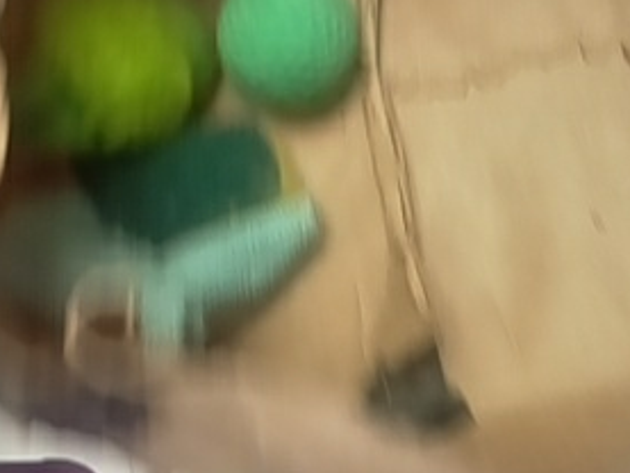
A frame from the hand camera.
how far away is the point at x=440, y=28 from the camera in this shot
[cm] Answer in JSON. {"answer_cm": 26.3}
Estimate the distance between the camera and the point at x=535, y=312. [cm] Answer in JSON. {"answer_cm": 23.5}
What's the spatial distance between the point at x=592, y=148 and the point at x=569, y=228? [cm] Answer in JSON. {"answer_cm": 2.9}
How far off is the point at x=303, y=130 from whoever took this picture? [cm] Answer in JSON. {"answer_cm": 26.2}
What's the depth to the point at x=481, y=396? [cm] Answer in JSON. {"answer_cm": 23.2}
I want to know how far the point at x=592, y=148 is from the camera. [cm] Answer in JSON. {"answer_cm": 24.5}
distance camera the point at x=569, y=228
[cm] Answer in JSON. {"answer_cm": 24.0}
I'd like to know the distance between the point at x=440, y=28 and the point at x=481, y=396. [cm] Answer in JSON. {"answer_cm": 12.8}
